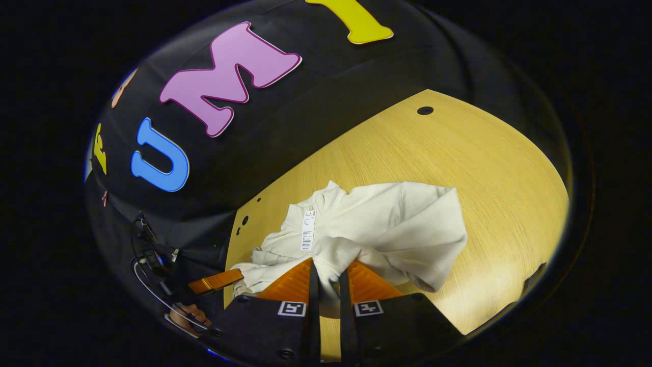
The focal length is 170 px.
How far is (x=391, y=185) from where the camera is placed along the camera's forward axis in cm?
32.1

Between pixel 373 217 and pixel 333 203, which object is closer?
pixel 373 217

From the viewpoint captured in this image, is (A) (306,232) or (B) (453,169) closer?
(B) (453,169)

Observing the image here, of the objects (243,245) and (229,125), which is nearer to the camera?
(229,125)

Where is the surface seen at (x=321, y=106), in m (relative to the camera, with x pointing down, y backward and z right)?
(-0.262, -0.410, -0.015)

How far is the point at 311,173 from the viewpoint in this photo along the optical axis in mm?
551

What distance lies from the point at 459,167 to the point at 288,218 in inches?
18.00

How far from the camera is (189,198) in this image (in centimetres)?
51.0

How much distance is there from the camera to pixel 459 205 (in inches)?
7.40

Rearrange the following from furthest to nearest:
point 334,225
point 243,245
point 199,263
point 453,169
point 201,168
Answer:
1. point 199,263
2. point 243,245
3. point 201,168
4. point 334,225
5. point 453,169

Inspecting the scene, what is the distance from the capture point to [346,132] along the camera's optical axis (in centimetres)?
57.1

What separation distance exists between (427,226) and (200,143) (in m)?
0.594

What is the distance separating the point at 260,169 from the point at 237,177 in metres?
0.099

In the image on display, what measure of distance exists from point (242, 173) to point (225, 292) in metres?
0.563

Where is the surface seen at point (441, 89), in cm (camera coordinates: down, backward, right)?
(-42.9, -39.3, 44.2)

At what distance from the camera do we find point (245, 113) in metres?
0.350

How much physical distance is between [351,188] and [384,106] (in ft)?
1.201

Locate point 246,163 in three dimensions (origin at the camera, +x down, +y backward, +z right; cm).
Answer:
(-9.5, -50.5, -27.5)

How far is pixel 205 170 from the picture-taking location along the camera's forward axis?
450 mm

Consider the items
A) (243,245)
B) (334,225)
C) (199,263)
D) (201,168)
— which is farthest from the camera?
(199,263)

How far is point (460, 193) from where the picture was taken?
8.58 inches

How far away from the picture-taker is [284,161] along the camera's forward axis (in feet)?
1.882

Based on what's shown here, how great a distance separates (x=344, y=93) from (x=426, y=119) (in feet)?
0.835
